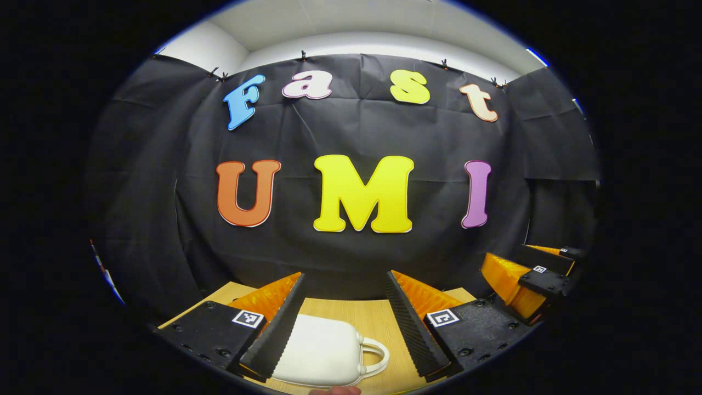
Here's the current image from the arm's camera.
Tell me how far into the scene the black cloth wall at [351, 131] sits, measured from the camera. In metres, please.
0.578 metres.
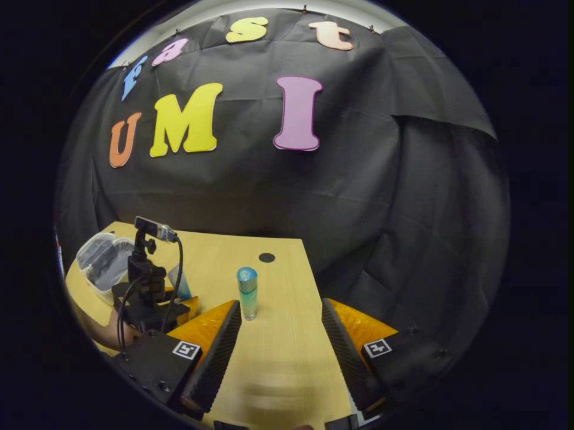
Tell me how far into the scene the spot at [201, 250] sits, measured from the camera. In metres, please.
0.697 metres.
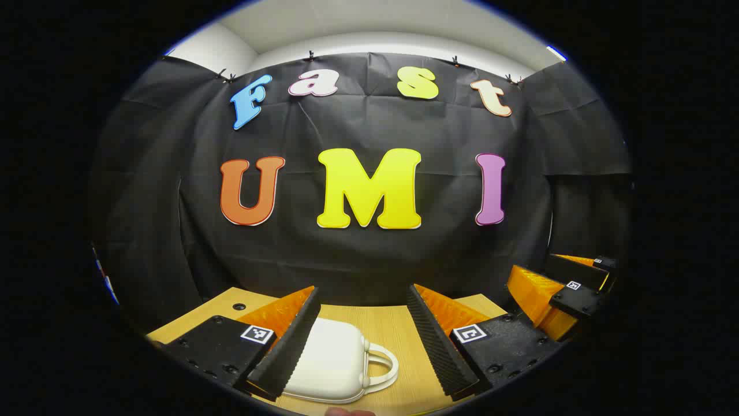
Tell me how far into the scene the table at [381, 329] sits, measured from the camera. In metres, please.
0.445 metres.
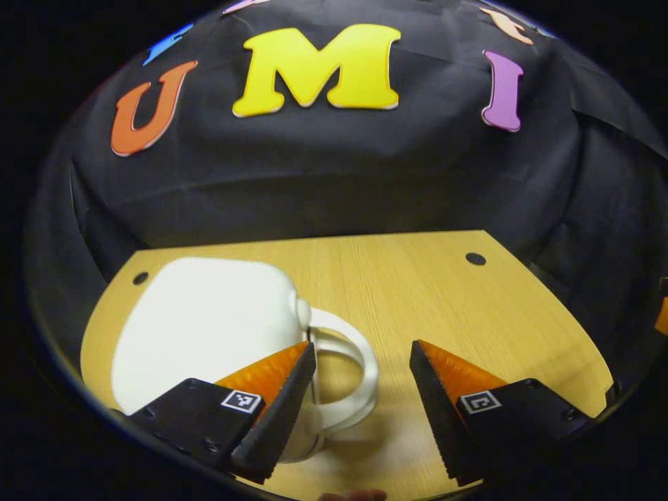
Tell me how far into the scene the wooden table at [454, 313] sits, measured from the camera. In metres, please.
0.327 metres.
